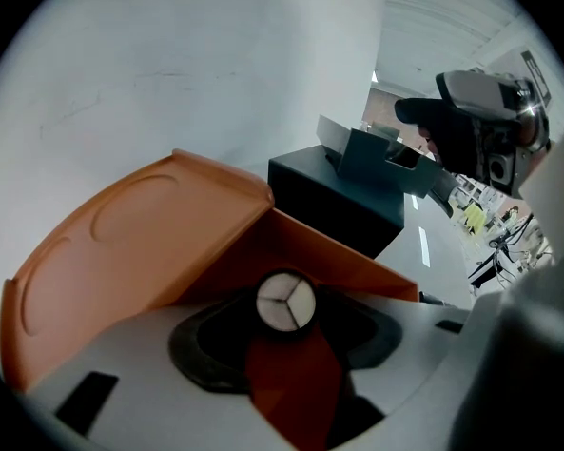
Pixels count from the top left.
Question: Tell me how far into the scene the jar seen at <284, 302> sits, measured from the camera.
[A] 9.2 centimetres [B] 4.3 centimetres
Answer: A

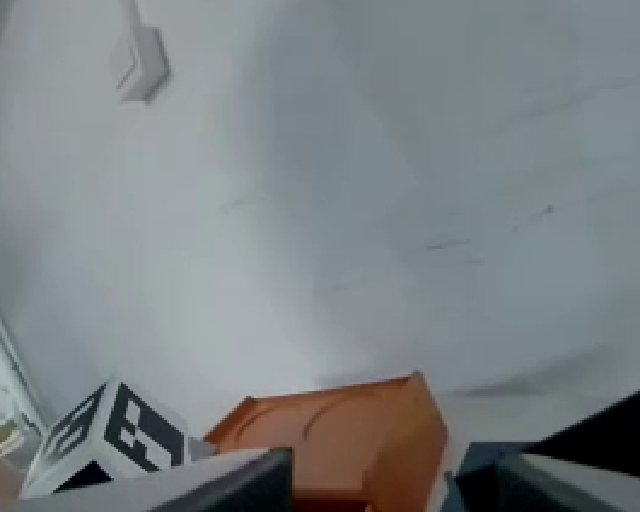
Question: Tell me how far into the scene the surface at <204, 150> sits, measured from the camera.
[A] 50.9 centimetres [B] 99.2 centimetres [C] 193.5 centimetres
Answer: A

